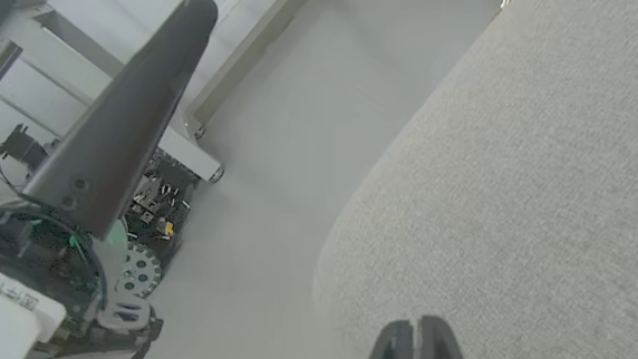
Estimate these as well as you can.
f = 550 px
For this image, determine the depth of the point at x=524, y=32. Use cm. 41.3
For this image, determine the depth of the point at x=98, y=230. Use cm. 17.9
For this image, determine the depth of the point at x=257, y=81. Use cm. 265.9
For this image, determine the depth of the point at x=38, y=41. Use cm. 214.3
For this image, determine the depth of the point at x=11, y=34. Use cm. 206.4
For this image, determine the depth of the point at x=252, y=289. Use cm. 154.9
